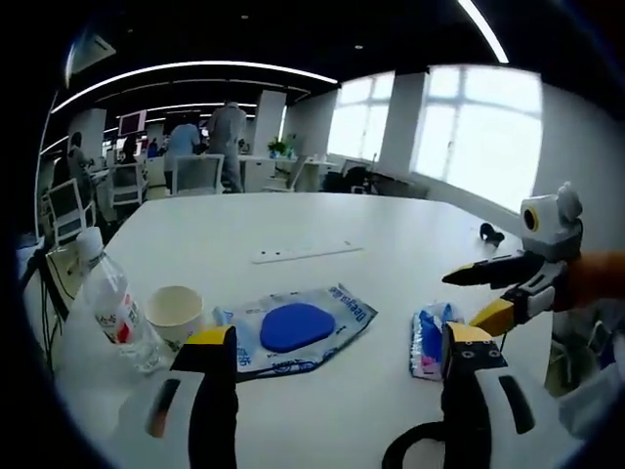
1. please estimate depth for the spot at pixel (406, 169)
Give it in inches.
108.8
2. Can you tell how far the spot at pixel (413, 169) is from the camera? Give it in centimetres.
271.2
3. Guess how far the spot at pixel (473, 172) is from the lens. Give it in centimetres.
197.4
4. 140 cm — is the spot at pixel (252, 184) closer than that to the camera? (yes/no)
no
